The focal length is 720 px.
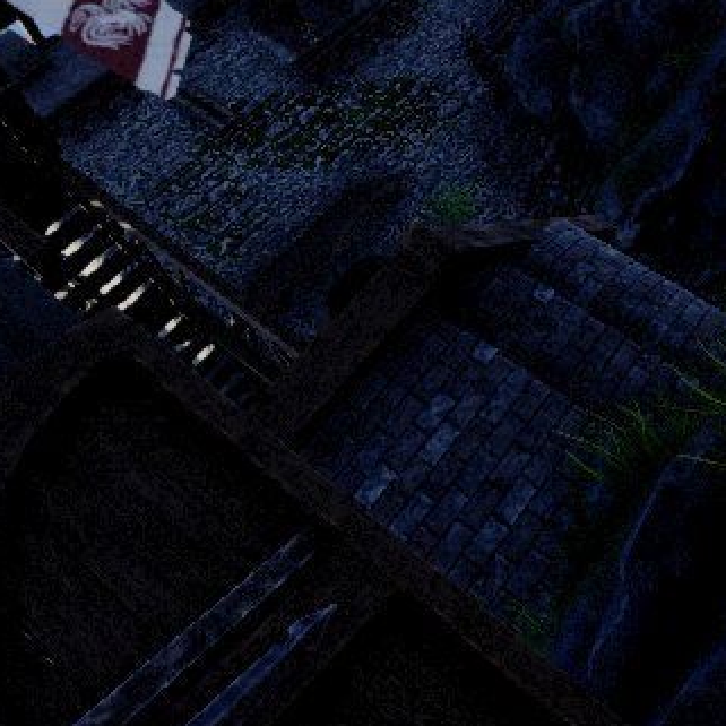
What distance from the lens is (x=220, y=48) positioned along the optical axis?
2276 centimetres

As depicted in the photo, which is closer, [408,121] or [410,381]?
[410,381]

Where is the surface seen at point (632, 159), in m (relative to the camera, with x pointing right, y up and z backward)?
(5.49, 4.14, -13.80)

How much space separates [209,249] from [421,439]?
14.9 meters

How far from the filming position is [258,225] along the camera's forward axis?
19662 mm

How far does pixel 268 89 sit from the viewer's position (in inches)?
856

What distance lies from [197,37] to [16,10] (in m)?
15.6

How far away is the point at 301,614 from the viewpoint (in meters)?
2.23

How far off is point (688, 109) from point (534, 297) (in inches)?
355

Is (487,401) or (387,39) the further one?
(387,39)

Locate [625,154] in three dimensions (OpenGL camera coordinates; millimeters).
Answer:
(5561, 4394, -14343)

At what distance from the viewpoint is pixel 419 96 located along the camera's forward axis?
20.9 m

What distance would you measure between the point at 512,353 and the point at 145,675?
473 cm

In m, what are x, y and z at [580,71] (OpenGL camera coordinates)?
(5.23, 6.99, -16.28)

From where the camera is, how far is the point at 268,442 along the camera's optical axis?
2657mm

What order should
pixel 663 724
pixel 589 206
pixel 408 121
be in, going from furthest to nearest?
pixel 408 121 > pixel 589 206 > pixel 663 724

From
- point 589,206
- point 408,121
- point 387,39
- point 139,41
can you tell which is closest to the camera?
point 139,41

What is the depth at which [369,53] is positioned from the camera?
21.7m

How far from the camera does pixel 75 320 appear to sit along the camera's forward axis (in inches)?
146

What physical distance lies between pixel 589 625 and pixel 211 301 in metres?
16.3

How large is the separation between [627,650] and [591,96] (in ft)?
50.5

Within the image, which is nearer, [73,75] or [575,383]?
[575,383]

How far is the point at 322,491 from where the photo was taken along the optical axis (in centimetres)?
254
